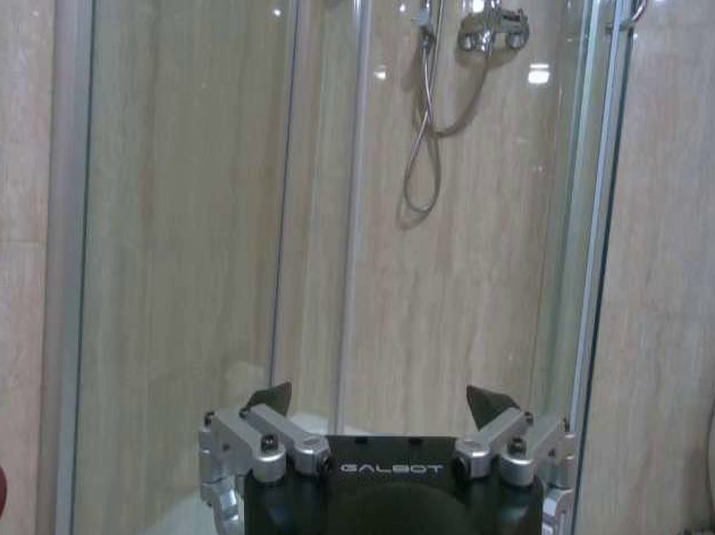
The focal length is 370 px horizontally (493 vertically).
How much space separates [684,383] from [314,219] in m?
1.20

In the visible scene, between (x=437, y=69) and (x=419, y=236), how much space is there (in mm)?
426

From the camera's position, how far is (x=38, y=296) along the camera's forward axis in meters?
0.58

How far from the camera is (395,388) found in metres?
1.29

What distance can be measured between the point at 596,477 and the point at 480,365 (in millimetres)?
410

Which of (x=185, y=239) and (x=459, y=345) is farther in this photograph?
(x=459, y=345)

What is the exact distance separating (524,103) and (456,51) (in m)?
0.26

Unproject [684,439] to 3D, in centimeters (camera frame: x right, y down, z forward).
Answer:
(92.0, 36.3, 102.9)

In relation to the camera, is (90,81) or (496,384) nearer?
(90,81)

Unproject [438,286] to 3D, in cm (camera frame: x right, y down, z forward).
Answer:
(27.4, 4.7, 124.3)

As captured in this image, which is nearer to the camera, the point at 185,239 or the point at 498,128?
the point at 185,239

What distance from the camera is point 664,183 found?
1.05 metres

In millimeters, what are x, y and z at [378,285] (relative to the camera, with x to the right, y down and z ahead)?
(76, 46, 1307)

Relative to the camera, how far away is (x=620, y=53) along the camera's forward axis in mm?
741

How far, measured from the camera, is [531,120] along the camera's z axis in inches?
45.81

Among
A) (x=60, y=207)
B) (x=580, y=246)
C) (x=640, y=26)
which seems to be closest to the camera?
(x=60, y=207)

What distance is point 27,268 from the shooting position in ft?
1.85

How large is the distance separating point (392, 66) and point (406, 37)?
0.09 metres

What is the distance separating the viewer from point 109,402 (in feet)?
2.16

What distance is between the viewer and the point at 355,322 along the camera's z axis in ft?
4.37

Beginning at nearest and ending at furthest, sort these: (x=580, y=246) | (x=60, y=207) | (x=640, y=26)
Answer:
(x=60, y=207)
(x=580, y=246)
(x=640, y=26)

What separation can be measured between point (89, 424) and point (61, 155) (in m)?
0.33

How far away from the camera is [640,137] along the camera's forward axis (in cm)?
107.4
